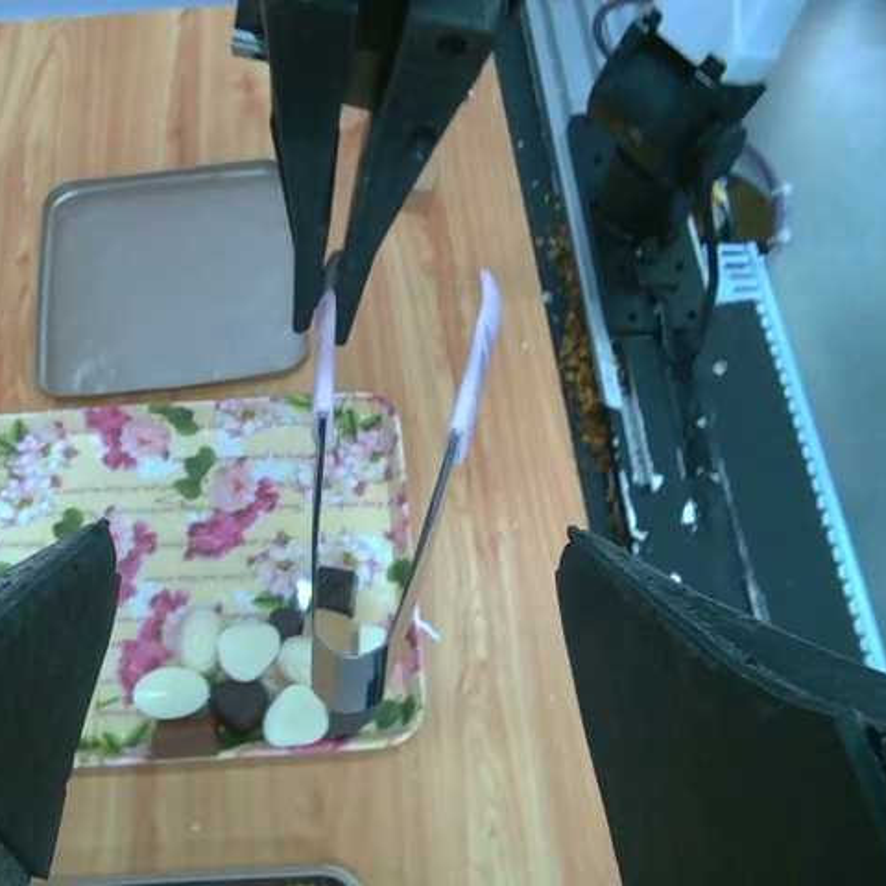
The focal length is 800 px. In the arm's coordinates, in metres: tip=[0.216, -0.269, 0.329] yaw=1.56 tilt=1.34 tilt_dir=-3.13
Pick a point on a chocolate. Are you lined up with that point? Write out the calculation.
Chocolate: at (183, 739)
Where the gripper would land, going straight down: (381, 732)
Error right in the image ≈ -0.103 m
Error up in the image ≈ -0.005 m
Image right, in the arm's axes = (cos(yaw), sin(yaw)) = (cos(1.56), sin(1.56)) = (0.011, 1.000)
Image up, in the arm's axes = (-sin(yaw), cos(yaw)) = (-1.000, 0.011)
Move = error right × image right + error up × image up = -0.103 × (0.011, 1.000) + (-0.005) × (-1.000, 0.011) = (0.004, -0.103) m
Goal = tip + move = (0.216, -0.269) + (0.004, -0.103) = (0.220, -0.372) m
Length of the move = √(0.004² + (-0.103)²) = 0.103 m
Lined up (within 0.02 m)? 0.103 ≥ 0.02, so no
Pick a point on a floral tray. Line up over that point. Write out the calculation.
Floral tray: at (189, 471)
Where the gripper would land, going straight down: (381, 732)
Error right in the image ≈ -0.119 m
Error up in the image ≈ 0.157 m
Image right, in the arm's axes = (cos(yaw), sin(yaw)) = (cos(1.56), sin(1.56)) = (0.011, 1.000)
Image up, in the arm's axes = (-sin(yaw), cos(yaw)) = (-1.000, 0.011)
Move = error right × image right + error up × image up = -0.119 × (0.011, 1.000) + 0.157 × (-1.000, 0.011) = (-0.158, -0.117) m
Goal = tip + move = (0.216, -0.269) + (-0.158, -0.117) = (0.058, -0.386) m
Length of the move = √((-0.158)² + (-0.117)²) = 0.197 m
Lined up before the move (within 0.02 m)? 0.197 ≥ 0.02, so no
